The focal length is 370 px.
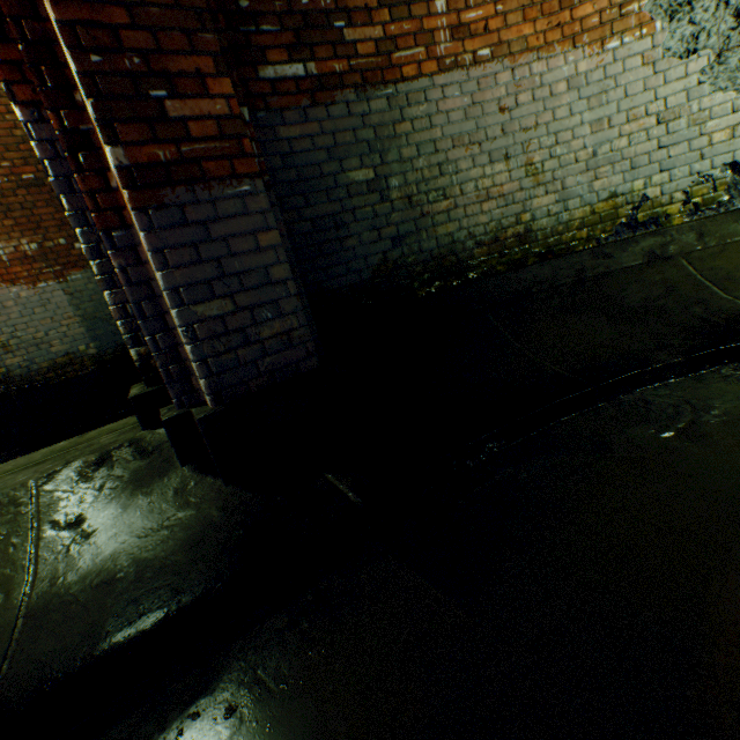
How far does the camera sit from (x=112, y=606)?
136 centimetres

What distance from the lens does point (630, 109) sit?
3.07 m

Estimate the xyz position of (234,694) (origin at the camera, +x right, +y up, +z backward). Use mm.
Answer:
(-394, -942, -1074)

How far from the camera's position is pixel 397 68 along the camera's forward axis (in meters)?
2.86

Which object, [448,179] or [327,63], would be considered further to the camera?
[448,179]

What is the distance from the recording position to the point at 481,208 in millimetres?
3256

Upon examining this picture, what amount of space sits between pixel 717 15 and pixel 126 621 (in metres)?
5.15

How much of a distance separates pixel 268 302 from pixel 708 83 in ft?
12.5

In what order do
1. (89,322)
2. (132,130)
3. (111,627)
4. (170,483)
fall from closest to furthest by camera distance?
1. (111,627)
2. (132,130)
3. (170,483)
4. (89,322)

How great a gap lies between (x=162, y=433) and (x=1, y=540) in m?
0.81

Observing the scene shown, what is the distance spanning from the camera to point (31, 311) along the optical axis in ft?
19.1

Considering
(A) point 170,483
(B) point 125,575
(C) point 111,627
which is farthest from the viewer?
(A) point 170,483

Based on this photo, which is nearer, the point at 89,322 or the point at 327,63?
the point at 327,63

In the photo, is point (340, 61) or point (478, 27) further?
point (478, 27)

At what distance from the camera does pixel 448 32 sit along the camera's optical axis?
288cm

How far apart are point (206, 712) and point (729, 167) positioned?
187 inches

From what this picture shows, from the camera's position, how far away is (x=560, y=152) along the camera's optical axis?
3.21m

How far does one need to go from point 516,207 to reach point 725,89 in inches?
67.0

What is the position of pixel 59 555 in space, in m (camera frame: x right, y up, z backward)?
(-1.40, -0.83, -1.66)

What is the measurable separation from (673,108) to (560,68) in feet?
3.19

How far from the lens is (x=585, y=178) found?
3254 mm

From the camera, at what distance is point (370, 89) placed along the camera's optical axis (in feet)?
9.29

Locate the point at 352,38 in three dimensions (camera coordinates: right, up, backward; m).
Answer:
(-0.13, 2.43, -2.71)
